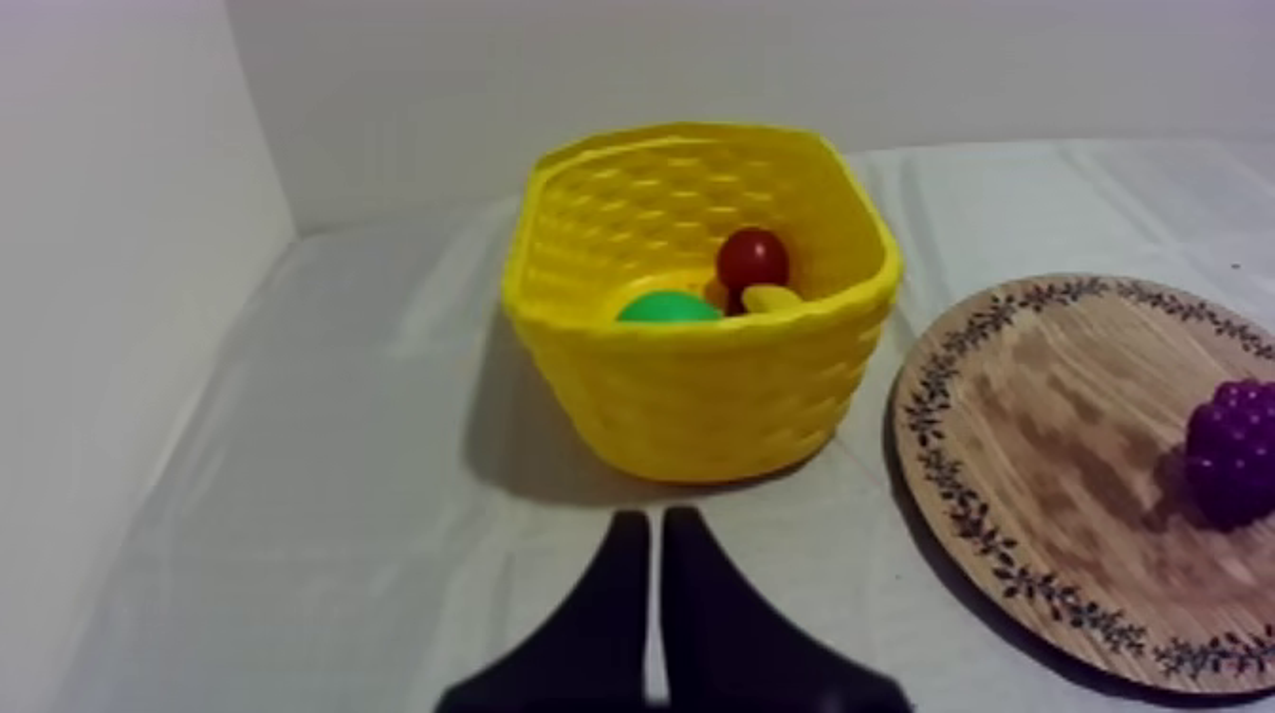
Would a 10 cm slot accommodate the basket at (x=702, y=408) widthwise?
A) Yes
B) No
B
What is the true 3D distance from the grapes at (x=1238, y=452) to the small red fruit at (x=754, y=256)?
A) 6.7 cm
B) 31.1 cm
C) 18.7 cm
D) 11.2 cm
B
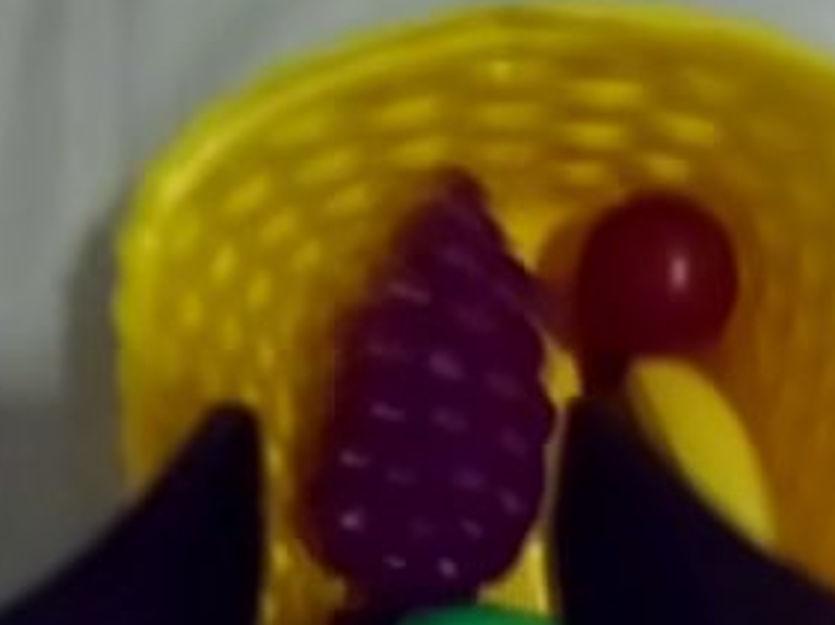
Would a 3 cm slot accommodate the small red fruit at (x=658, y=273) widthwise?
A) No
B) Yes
A
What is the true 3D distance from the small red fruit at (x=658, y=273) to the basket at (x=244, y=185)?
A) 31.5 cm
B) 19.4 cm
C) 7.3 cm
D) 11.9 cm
D
